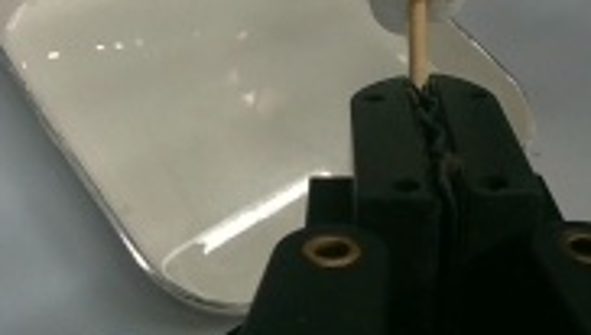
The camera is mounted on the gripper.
Question: How far is it from pixel (176, 128) over to pixel (401, 313)? Report lengths in cm. Write numbers in words.
Answer: Sixteen centimetres.

Question: Give me the depth of the tray at pixel (150, 50). Report lengths in cm. Write numbers in words.
Answer: Twenty-four centimetres.

Question: In this picture, how far from the camera is pixel (401, 313)? Report lengths in cm. Write numbers in words.
Answer: Eight centimetres.

Question: distance from camera to pixel (17, 47)? Report lengths in cm. Write numbers in words.
Answer: Twenty-three centimetres.

Question: How far away does pixel (176, 128) sit from the point where this was shot? Report lengths in cm. Write numbers in words.
Answer: Twenty-three centimetres.

Question: How far from pixel (163, 274) is the tray at pixel (150, 50)? Report lengths in cm. Write numbers in words.
Answer: Nine centimetres.

Question: Estimate the distance between the camera and pixel (163, 274). Report lengths in cm. Write numbers in words.
Answer: Eighteen centimetres.

